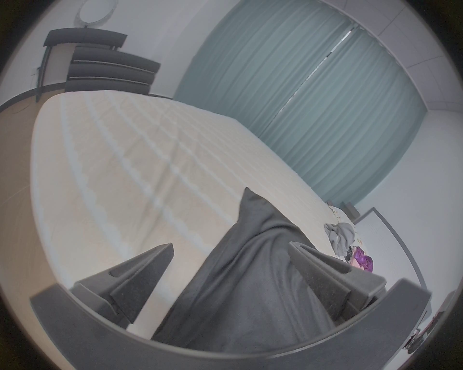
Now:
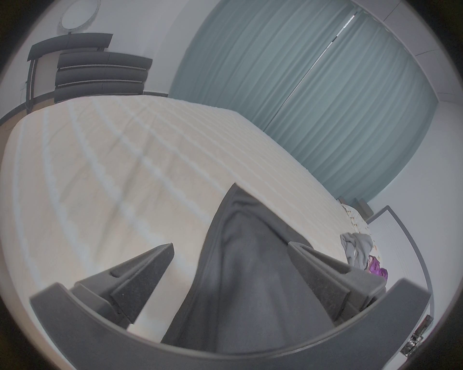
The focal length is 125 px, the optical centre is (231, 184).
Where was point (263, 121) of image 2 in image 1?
[259, 128]
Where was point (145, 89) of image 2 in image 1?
[150, 92]
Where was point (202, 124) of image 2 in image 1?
[212, 127]
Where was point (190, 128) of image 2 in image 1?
[204, 128]
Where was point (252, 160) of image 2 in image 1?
[250, 156]
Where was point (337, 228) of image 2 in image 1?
[322, 220]
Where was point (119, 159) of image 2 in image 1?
[163, 140]
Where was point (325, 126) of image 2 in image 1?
[316, 134]
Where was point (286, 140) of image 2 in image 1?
[280, 146]
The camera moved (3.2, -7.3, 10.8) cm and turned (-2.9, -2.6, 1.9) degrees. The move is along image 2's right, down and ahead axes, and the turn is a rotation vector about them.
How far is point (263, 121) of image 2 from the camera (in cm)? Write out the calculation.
Same point in image 1: (259, 128)
Lens distortion: too large to triangulate
Depth by eye ≈ 134.0 cm
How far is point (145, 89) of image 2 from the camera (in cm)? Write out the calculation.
Same point in image 1: (150, 92)
Lens distortion: too large to triangulate
Depth by eye ≈ 129.2 cm
